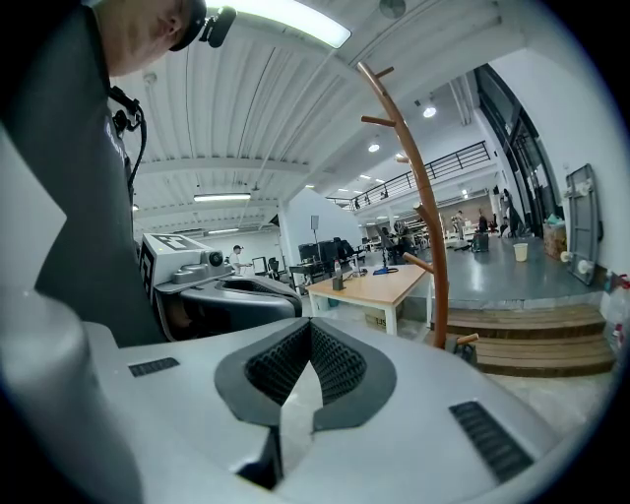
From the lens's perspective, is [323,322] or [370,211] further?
[370,211]

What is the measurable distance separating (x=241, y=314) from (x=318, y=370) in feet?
0.230

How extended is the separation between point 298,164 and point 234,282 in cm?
313.9

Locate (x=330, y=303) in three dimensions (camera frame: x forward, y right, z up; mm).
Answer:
(2640, 288, -1020)

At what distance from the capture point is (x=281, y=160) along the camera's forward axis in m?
2.595

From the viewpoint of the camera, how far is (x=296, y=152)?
2.438 m

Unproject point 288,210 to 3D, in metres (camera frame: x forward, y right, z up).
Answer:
(4.036, -0.715, 1.068)

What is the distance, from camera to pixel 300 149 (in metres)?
2.382

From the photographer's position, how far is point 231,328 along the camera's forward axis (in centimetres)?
10.2

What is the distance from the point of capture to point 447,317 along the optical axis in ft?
0.919

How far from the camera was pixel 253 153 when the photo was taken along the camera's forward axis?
2203 millimetres

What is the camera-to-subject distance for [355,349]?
63mm

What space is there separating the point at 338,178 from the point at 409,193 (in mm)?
2895

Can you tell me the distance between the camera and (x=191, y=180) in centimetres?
234.6

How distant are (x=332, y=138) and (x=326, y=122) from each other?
0.296 metres

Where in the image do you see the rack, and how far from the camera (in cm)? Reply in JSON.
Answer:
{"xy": [431, 226], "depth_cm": 28.6}

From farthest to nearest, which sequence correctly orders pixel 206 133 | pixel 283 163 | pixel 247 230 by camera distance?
pixel 247 230
pixel 283 163
pixel 206 133

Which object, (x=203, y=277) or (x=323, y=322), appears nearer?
(x=323, y=322)
